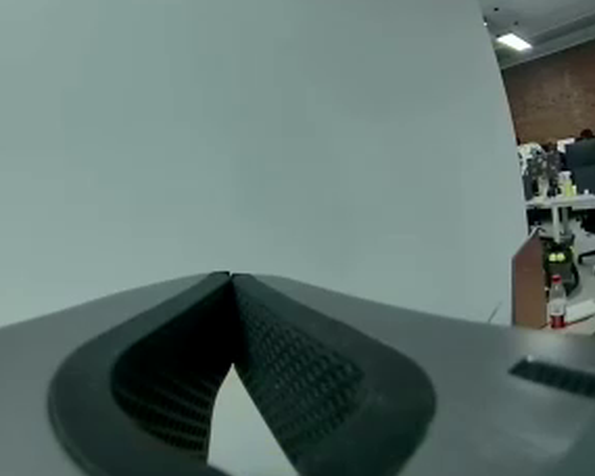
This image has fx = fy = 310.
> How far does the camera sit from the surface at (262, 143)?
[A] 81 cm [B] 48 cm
B
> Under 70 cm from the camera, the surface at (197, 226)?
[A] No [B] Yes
B
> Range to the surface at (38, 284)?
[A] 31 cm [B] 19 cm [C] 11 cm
A
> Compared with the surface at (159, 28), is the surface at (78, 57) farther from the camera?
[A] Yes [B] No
B
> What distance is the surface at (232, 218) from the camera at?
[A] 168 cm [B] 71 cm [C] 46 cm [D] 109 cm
C
